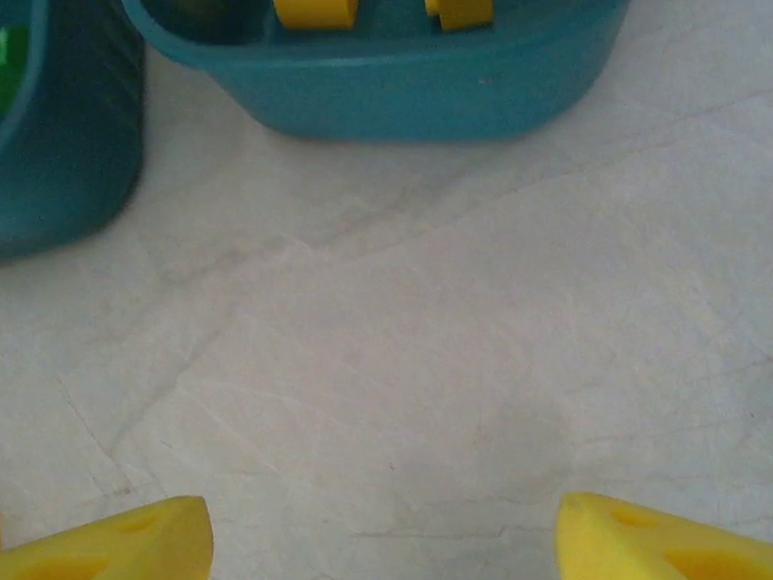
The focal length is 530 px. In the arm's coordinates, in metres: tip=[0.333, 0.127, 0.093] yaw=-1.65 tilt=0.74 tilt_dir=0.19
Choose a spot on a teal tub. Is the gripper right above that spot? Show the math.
Teal tub: pixel (393, 100)
Going straight down, the gripper lands at: (440, 492)
Error right in the image ≈ -0.004 m
Error up in the image ≈ 0.114 m
Image right, in the arm's axes = (cos(yaw), sin(yaw)) = (cos(-1.65), sin(-1.65)) = (-0.079, -0.997)
Image up, in the arm's axes = (-sin(yaw), cos(yaw)) = (0.997, -0.079)
Move = error right × image right + error up × image up = -0.004 × (-0.079, -0.997) + 0.114 × (0.997, -0.079) = (0.114, -0.005) m
New position = tip + move = (0.333, 0.127) + (0.114, -0.005) = (0.447, 0.122) m
Distance to move = √(0.114² + (-0.005)²) = 0.114 m
Lined up (within 0.02 m)? 0.114 ≥ 0.02, so no
